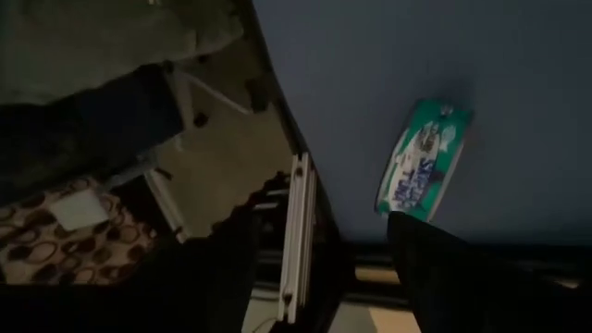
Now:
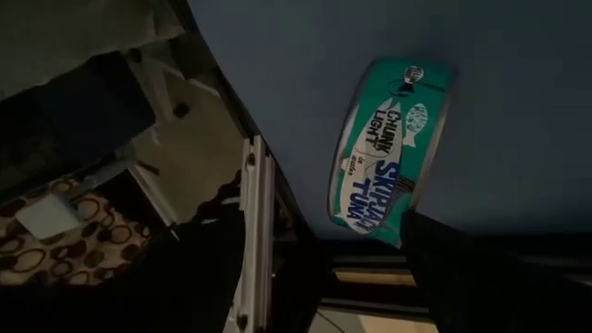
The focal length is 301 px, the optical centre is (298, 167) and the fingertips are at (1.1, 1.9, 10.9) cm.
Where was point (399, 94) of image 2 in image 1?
[437, 119]
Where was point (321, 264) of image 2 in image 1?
[346, 261]
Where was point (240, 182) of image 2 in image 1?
[282, 190]
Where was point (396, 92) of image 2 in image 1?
[435, 118]
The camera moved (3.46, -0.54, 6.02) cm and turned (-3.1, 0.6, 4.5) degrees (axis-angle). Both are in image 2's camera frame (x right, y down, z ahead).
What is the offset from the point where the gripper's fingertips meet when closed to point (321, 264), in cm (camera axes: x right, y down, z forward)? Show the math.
In image 1: (346, 261)
Lens distortion: small
Corrected for the turn = (346, 261) rotated by (3.1, -0.6, -4.5) degrees = (349, 239)
Disparity in x = 349 - 321 = 28 px
Pixels from centre = 349 - 298 = 51 px
Depth = (focal length · move right - pixels from centre · move ahead) / disparity = (301 · 3.46 - 51 · 6.02) / 28 = (1041.46 - 307.02) / 28 = 734.44 / 28 = 26.2 cm
Right of the camera = (x - centre x) · depth / focal length = (321 - 298) · 26.2 / 301 = 2.0 cm
Down from the camera = (y - centre y) · depth / focal length = (264 - 167) · 26.2 / 301 = 8.4 cm
Offset = (right, down, depth) - fingertips = (2.0, 8.4, 26.2) - (1.1, 1.9, 10.9) = (0.9, 6.5, 15.3) cm
Is that point where the fingertips would close? no
